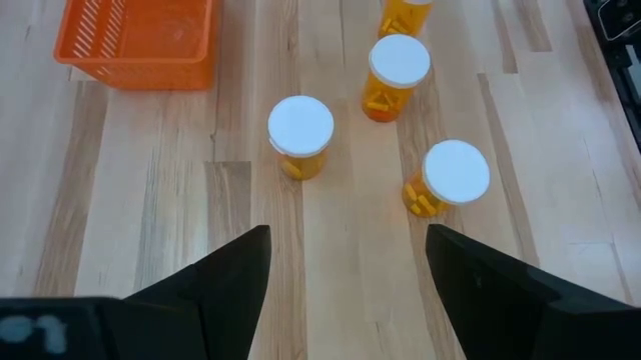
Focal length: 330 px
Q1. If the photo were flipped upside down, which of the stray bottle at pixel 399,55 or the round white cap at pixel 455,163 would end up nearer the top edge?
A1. the round white cap

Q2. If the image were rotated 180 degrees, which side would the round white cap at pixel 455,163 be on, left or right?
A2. left

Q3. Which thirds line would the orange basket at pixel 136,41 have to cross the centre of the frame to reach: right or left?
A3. right

